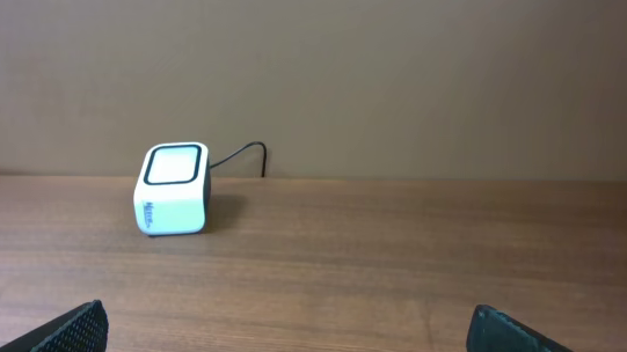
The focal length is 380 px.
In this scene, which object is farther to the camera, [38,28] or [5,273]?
[38,28]

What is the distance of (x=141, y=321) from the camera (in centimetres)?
34.1

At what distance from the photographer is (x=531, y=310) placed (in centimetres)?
35.7

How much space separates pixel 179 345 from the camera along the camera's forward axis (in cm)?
31.5

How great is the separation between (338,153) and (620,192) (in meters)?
0.415

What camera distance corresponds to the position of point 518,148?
0.598m

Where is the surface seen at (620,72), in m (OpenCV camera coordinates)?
(0.419, -0.142, 0.544)

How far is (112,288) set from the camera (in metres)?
0.382

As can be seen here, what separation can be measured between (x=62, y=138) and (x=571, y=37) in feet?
2.670

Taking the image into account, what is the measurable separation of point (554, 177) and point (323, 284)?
445 mm

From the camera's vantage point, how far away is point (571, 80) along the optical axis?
55.2 centimetres

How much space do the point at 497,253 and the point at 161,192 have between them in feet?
1.338

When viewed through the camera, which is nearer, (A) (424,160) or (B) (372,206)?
(B) (372,206)

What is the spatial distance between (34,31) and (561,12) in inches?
30.30

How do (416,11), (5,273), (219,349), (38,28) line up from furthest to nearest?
(38,28) > (416,11) > (5,273) > (219,349)

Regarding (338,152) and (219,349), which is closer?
(219,349)

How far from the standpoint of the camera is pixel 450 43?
0.540m

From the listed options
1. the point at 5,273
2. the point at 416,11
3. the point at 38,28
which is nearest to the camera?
the point at 5,273

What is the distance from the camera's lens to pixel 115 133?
0.633 m

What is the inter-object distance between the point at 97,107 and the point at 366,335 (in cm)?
56.4

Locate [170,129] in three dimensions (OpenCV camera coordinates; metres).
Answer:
(-0.242, -0.079, 0.623)

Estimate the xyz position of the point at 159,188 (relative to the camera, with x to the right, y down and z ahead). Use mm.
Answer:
(-196, 16, 465)

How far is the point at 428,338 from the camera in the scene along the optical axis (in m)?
0.326
